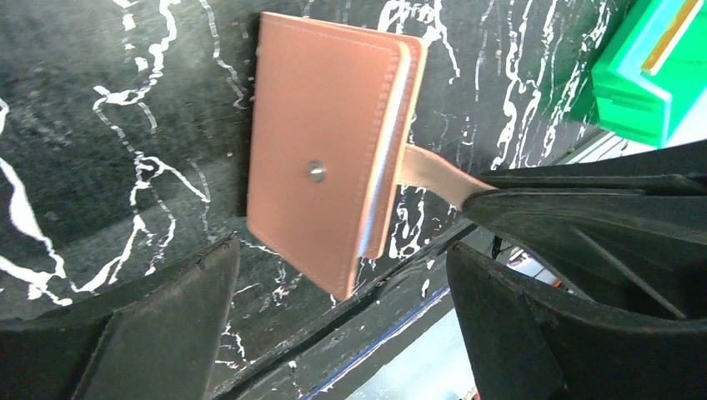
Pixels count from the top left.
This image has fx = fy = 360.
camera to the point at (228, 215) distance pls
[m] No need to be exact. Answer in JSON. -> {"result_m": 0.19}
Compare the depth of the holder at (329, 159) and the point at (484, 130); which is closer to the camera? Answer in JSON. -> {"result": "holder at (329, 159)"}
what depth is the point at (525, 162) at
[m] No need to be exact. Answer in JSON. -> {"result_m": 0.41}
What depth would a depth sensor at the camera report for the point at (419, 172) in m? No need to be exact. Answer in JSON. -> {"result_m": 0.16}
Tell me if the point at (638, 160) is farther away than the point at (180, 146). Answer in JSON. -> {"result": false}
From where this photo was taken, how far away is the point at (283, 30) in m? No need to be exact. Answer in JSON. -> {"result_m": 0.15}
